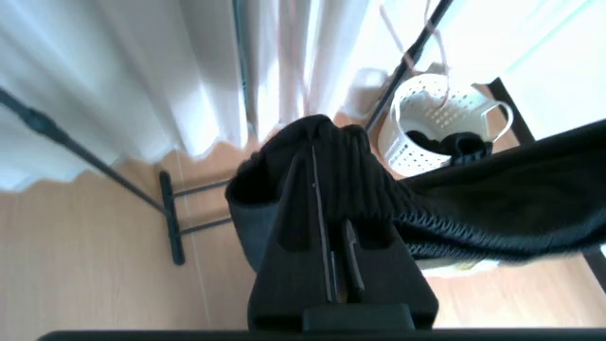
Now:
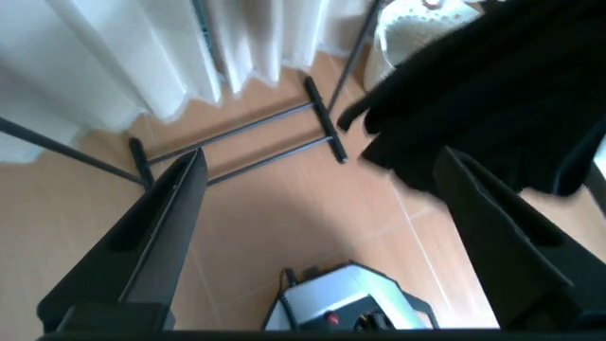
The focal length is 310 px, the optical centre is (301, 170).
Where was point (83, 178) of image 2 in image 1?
[112, 201]
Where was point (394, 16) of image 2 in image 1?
[409, 91]
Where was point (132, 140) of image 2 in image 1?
[162, 173]
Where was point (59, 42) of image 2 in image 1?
[125, 86]
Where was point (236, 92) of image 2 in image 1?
[261, 140]
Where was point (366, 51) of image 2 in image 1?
[383, 118]
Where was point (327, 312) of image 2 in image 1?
out of view
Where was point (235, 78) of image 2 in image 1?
[262, 128]
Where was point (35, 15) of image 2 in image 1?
[115, 66]
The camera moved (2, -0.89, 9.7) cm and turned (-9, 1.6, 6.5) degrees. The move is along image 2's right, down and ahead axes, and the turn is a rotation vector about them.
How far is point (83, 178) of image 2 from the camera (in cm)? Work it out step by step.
In image 1: (112, 201)
Lens distortion: small
Corrected for the turn = (112, 201) rotated by (9, -1.6, -6.5) degrees = (104, 174)
Disparity in x = 104 - 83 = 21 px
Pixels from centre = 104 - 301 = -197 px
Depth = (focal length * move right - pixels from centre * move ahead) / disparity = (310 * 2 - (-197) * 9.7) / 21 = (620 - (-1910.9)) / 21 = 2530.9 / 21 = 120.5 cm
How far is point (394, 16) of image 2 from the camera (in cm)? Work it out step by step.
In image 1: (409, 91)
Lens distortion: small
Corrected for the turn = (409, 91) rotated by (9, -1.6, -6.5) degrees = (392, 25)
Disparity in y = 25 - 16 = 9 px, too small to triangulate
Estimated depth: about 117.6 cm
